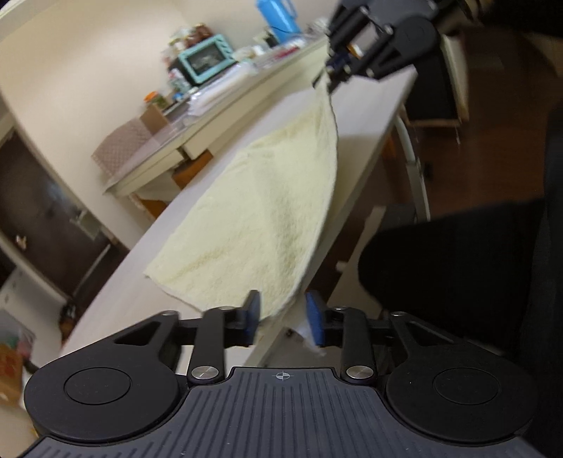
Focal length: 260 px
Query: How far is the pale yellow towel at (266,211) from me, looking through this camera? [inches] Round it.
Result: 11in
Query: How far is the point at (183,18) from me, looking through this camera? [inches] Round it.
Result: 62in
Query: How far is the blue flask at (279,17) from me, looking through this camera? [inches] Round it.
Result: 37in
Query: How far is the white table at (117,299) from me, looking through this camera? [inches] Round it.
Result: 13in
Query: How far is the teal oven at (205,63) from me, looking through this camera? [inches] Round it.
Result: 65in
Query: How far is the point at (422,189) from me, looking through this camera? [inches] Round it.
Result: 19in
